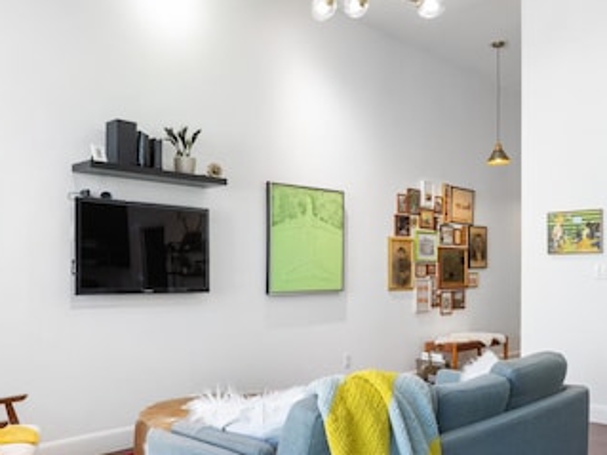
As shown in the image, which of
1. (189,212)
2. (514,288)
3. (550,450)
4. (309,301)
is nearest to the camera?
(550,450)

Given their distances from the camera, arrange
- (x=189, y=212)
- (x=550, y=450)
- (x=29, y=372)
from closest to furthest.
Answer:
(x=550, y=450) < (x=29, y=372) < (x=189, y=212)

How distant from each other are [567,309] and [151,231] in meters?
3.60

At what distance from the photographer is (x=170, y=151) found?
185 inches

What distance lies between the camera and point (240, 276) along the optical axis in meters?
5.20

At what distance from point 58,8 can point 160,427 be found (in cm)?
287

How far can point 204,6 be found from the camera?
5071mm

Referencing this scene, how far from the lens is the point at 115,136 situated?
423 centimetres

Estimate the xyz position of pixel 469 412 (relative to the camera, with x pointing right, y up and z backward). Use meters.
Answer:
(0.67, -0.75, -2.44)

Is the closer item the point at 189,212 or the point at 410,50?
the point at 189,212

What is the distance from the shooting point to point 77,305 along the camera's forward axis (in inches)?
162

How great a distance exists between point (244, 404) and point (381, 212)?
458 cm

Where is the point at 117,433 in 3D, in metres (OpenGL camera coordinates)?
(-1.34, -1.48, -4.23)

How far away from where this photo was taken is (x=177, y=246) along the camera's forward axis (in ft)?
15.3

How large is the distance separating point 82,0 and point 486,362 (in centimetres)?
354

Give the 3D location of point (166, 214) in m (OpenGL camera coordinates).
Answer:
(-1.04, 0.09, -4.59)

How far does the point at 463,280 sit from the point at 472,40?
277 cm

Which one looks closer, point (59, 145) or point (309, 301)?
point (59, 145)

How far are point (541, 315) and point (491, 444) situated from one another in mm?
3371

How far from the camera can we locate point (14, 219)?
12.7ft

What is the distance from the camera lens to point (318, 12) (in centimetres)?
361

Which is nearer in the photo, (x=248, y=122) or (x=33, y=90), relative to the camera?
(x=33, y=90)

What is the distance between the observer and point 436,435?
2.15 meters
